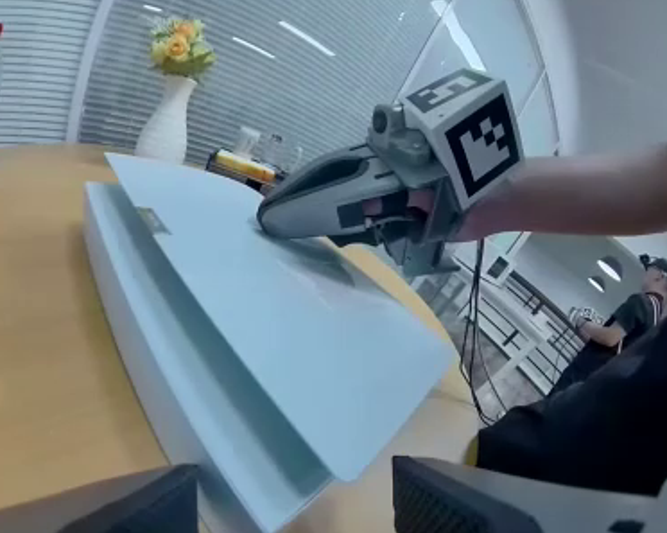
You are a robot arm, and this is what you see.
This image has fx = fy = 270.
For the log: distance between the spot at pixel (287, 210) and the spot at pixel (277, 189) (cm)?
3.4 centimeters

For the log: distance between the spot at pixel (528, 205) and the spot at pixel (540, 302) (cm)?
379.2 centimeters

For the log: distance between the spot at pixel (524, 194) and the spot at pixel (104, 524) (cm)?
30.5 centimeters

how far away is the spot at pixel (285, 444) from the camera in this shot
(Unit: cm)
9.3 centimeters

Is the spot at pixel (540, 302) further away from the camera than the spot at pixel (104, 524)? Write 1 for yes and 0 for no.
1

